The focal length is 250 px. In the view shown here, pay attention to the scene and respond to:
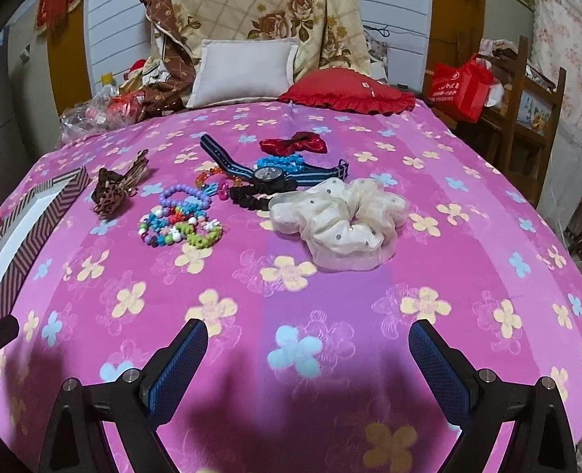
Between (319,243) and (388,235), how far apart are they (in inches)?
2.49

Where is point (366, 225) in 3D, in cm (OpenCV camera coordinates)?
(6.6, -1.0, 21.4)

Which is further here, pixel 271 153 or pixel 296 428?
pixel 271 153

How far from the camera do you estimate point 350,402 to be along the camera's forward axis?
128 mm

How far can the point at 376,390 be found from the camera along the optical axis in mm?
131

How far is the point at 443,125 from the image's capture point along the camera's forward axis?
54.9cm

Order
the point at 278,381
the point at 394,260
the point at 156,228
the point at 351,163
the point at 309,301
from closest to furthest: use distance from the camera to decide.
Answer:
1. the point at 278,381
2. the point at 309,301
3. the point at 394,260
4. the point at 156,228
5. the point at 351,163

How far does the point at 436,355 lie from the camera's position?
7.4cm

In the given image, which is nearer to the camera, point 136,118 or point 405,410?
point 405,410

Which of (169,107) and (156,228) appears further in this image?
(169,107)

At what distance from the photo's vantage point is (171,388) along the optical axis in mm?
68

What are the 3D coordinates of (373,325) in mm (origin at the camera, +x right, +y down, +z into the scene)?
(60, 64, 168)

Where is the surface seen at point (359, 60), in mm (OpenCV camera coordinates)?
(266, -726, 817)

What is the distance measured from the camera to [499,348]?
0.137 meters

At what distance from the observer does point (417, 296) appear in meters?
0.183

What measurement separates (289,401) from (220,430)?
0.158 ft

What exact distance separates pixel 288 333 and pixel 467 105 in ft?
3.624

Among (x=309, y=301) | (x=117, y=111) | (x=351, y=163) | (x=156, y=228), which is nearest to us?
(x=309, y=301)

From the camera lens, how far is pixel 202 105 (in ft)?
2.722

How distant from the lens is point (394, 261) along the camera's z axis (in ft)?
0.699

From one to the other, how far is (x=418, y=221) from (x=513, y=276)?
0.427 ft

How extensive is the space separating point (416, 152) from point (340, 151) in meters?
0.147

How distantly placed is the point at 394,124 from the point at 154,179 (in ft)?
1.731
